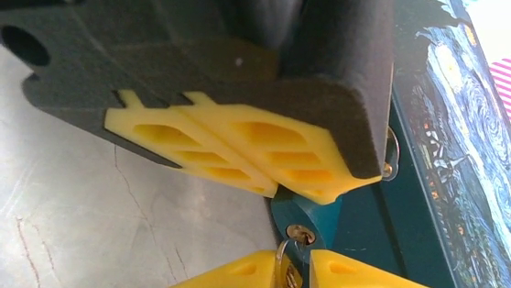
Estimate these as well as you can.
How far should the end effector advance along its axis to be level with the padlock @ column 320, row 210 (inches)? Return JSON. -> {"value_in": 0.5}
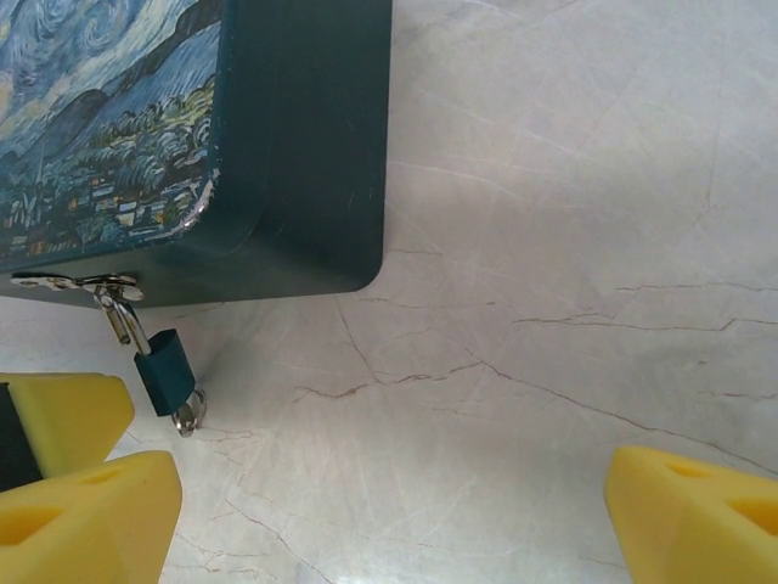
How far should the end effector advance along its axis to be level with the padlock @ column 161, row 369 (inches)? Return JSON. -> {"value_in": 2.8}
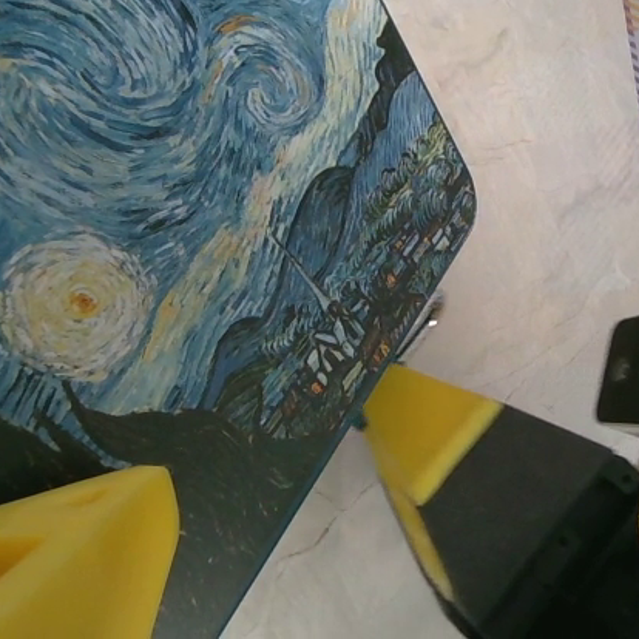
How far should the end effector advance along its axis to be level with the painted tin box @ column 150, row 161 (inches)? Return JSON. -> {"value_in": 1.5}
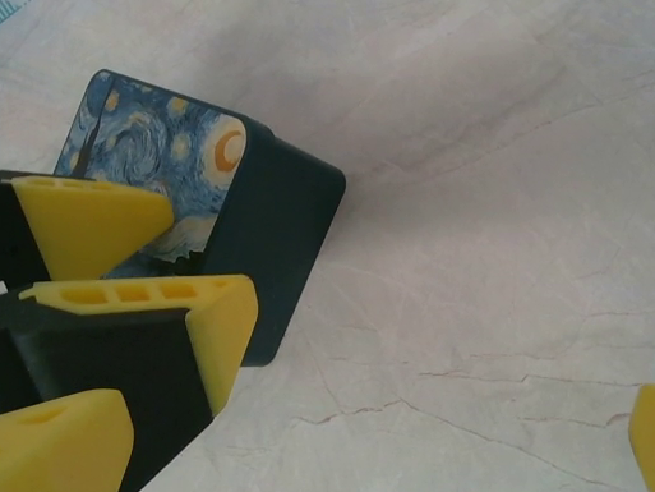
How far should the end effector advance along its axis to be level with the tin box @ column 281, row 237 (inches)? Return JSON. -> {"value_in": 6.3}
